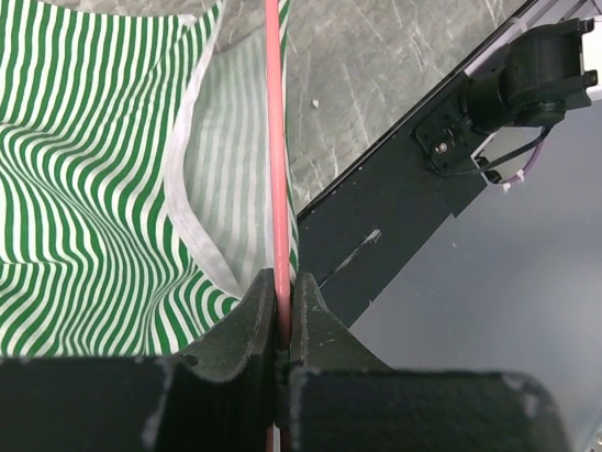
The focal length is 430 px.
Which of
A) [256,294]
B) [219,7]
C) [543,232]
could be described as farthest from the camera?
[543,232]

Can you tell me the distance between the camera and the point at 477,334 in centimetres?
50.8

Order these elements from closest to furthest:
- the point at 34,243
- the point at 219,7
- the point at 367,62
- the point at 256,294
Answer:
the point at 256,294
the point at 34,243
the point at 219,7
the point at 367,62

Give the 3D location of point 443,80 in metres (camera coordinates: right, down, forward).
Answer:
(0.172, -0.175, 0.515)

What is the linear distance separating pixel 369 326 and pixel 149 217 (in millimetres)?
248

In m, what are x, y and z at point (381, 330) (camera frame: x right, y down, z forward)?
(0.087, 0.112, 0.459)

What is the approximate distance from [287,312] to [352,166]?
38.0cm

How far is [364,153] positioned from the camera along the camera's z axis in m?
0.476

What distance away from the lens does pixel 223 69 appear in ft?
1.352

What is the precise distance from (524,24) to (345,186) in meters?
0.354

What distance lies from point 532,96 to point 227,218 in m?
0.305

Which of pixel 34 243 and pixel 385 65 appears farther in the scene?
pixel 385 65

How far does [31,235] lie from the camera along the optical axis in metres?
0.317

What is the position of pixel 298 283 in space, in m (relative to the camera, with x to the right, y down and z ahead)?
(-0.001, 0.017, 0.128)

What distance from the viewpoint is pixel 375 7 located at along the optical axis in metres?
0.479

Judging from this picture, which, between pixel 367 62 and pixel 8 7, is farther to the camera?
pixel 367 62

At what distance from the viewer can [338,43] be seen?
46.0 centimetres

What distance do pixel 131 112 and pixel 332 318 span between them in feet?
1.076

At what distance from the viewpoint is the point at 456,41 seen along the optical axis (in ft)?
1.708

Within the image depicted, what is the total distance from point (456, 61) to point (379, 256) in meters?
0.262

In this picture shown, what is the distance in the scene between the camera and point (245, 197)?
0.394 metres

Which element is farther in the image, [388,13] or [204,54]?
[388,13]

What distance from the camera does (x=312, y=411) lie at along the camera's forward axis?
0.031m
